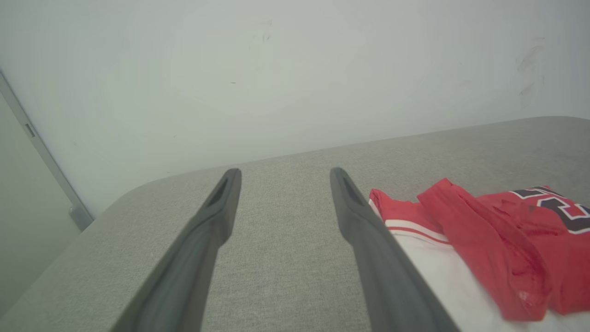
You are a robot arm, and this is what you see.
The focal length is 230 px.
Q1. Between the point at (181, 268) and the point at (458, 224), which is nearer the lens?
A1. The point at (181, 268)

Q2. How far away does the point at (142, 268) sit from the point where this was shot?
A2. 0.278 m

Q3. Is the point at (471, 119) less than 2 m from the camera? Yes or no?
A3. Yes

Q4. What's the range from the camera to the point at (178, 281)?
A4. 0.060 m

Q5. Tell me how far into the scene the point at (174, 276) sits, measured from the camera.
A5. 0.061 m

Q6. Judging from the image, how far is the point at (342, 291) from the point at (142, 268)?
A6. 0.246 m

Q7. Looking at this photo, what's the depth of the point at (342, 291)?
A7. 0.218 m

